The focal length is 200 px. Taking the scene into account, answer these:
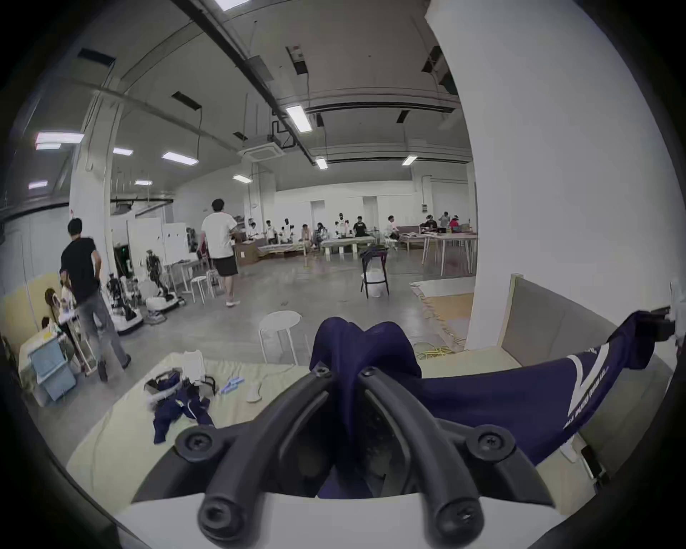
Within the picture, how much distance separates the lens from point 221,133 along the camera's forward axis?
16.734ft

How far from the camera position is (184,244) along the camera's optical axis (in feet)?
14.342

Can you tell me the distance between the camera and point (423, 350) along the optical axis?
165.5 centimetres

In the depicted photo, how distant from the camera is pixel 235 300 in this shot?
10.939ft

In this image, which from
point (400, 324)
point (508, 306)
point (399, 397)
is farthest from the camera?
point (400, 324)

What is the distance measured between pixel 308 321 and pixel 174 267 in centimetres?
377.8

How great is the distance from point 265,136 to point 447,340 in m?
5.576

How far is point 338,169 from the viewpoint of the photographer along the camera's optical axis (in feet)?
21.856

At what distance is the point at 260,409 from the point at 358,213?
6715 millimetres

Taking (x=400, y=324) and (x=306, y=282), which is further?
(x=306, y=282)

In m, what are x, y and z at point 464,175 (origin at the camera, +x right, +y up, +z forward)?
(4.550, 3.745, 6.145)

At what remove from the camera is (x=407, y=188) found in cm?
647.2

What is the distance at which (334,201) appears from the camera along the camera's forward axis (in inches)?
265.01

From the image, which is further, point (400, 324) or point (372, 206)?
point (372, 206)

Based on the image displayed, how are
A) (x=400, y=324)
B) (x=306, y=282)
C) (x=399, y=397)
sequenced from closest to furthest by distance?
(x=399, y=397) < (x=400, y=324) < (x=306, y=282)

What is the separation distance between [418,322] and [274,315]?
154.4 cm

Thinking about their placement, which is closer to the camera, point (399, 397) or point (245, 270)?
point (399, 397)

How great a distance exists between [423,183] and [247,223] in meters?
6.667

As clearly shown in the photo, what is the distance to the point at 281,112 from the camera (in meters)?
3.179

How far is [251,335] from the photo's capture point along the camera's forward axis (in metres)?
2.165

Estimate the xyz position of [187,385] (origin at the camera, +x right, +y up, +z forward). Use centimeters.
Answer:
(-66.2, -46.8, 61.0)

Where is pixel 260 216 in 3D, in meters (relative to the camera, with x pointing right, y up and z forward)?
(-3.070, 2.206, 6.981)

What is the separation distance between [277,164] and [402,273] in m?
6.109
